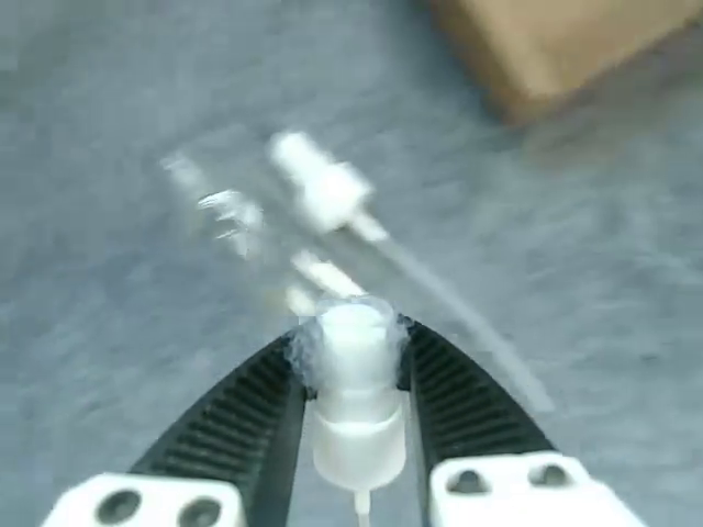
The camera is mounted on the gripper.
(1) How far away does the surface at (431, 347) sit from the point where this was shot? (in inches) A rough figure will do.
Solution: 5 inches
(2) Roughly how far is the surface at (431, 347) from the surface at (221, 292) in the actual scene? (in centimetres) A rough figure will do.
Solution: 13 centimetres
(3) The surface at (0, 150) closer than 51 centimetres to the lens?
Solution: yes
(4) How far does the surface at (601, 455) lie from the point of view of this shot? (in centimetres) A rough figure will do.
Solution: 20 centimetres
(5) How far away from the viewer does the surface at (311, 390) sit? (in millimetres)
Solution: 120 millimetres
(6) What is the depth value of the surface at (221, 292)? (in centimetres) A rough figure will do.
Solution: 22 centimetres
